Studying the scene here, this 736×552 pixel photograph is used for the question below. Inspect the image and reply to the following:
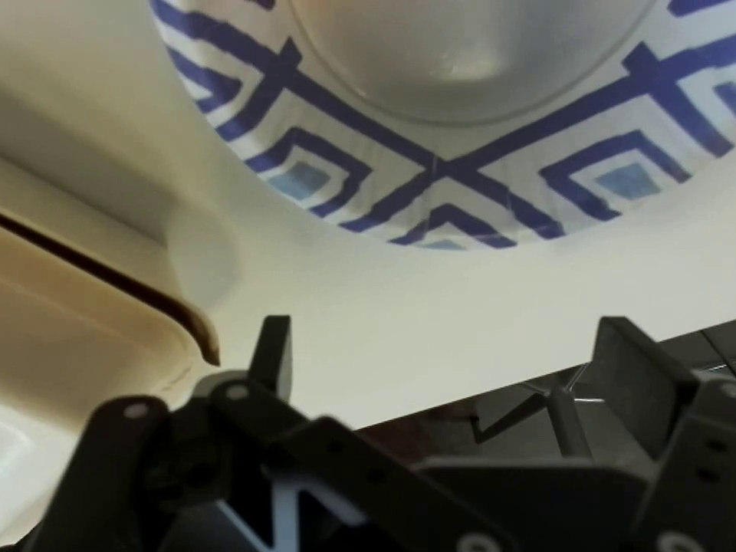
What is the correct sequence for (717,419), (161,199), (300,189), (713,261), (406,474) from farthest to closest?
(713,261) → (161,199) → (300,189) → (717,419) → (406,474)

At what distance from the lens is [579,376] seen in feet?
3.936

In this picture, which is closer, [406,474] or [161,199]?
[406,474]

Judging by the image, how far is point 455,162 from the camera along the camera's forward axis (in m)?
0.163

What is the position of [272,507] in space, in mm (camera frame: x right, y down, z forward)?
(-17, 42, 101)

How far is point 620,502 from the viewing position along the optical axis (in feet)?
0.289

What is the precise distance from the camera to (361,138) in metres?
0.158

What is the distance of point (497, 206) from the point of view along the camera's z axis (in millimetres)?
158

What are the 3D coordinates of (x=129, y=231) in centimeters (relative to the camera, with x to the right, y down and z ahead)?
(-8.3, -1.5, 19.0)

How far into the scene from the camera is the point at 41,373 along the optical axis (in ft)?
0.472

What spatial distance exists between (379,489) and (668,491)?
0.040 m

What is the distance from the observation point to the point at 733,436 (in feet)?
0.315

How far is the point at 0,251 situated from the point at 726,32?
0.186 meters

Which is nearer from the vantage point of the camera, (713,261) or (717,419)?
(717,419)

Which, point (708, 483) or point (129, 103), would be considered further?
point (129, 103)

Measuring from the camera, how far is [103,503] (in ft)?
0.265

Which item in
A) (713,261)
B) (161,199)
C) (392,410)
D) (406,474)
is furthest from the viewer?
(392,410)

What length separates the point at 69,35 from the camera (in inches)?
5.88

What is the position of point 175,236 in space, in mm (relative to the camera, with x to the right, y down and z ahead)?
(-70, -14, 199)

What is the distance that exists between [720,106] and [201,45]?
4.84 inches

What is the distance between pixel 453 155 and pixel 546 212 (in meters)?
0.031

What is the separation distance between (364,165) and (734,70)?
9.0 cm
